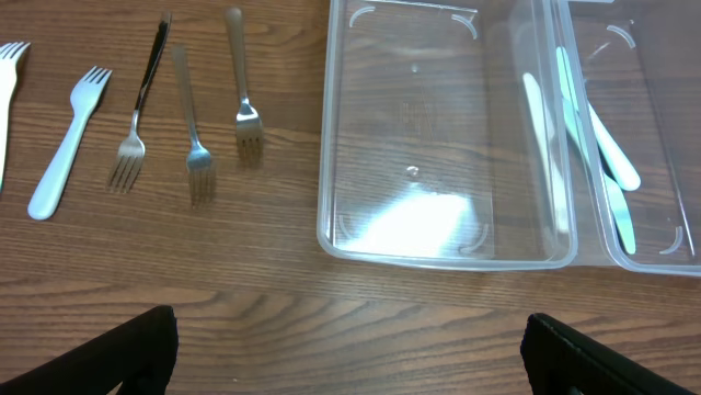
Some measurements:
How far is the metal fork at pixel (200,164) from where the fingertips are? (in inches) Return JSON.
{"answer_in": 11.4}
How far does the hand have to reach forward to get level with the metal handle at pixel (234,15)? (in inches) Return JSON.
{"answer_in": 14.3}
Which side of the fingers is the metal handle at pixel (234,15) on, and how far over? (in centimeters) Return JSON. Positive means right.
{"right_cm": -12.8}
